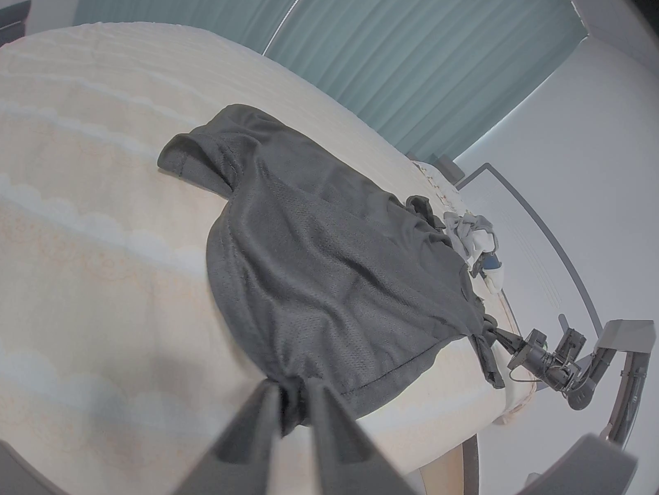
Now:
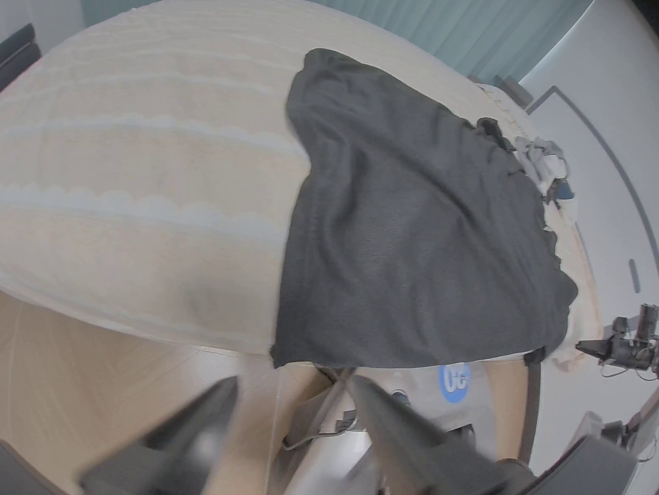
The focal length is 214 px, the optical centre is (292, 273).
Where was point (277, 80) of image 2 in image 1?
[165, 134]
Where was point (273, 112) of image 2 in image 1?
[127, 180]
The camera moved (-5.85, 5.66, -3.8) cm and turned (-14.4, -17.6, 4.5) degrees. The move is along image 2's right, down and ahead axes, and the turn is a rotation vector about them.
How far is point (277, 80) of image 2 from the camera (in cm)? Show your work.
Match in image 1: (165, 134)
Lens distortion: too large to triangulate
Estimated depth ≈ 17.8 cm
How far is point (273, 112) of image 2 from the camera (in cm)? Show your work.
Match in image 1: (127, 180)
Lens distortion: too large to triangulate
Estimated depth ≈ 15.7 cm
